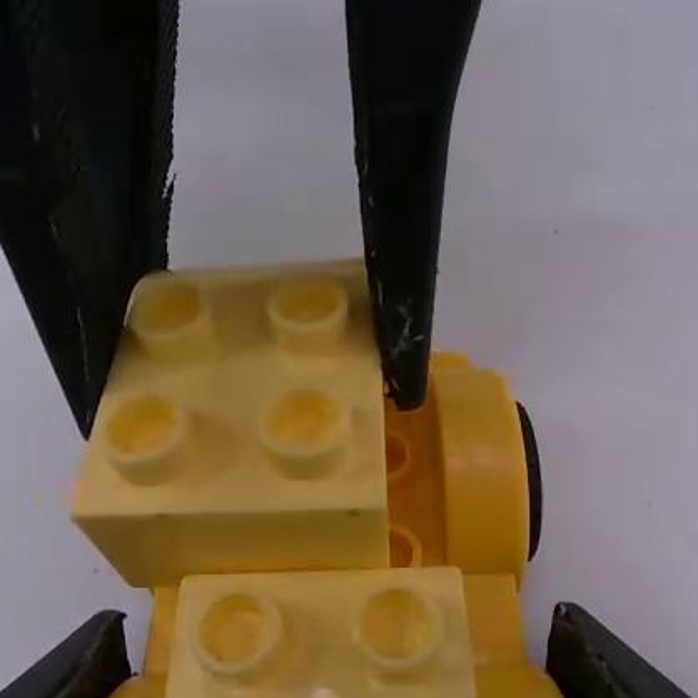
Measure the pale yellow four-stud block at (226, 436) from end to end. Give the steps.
Actual span ≈ 3.7 cm
Endpoints: (216, 268), (234, 569)
Span in the image = √((234 − 216)² + (569 − 268)²) = 302 px
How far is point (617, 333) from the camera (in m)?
0.139
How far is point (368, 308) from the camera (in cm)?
8.0
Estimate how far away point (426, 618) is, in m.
0.068
